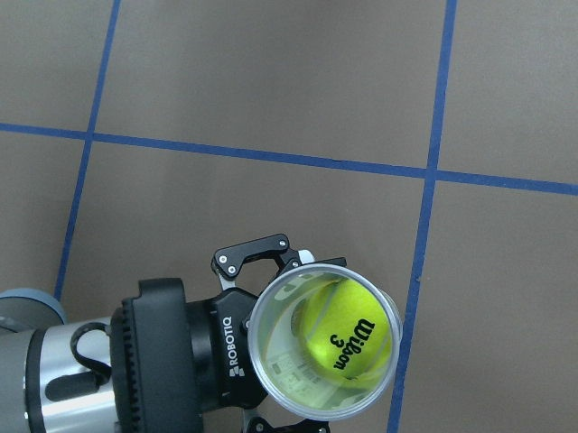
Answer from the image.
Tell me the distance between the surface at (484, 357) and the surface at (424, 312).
2.6 in or so.
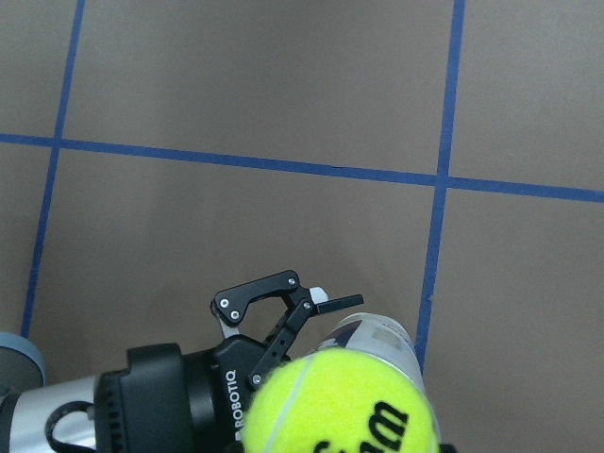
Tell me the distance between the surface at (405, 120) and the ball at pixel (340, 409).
12.3 in or so.
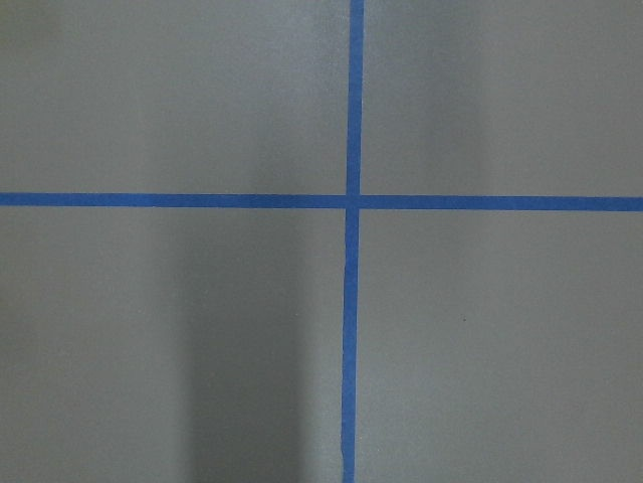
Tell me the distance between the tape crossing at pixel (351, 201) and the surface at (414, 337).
4.3 in or so.
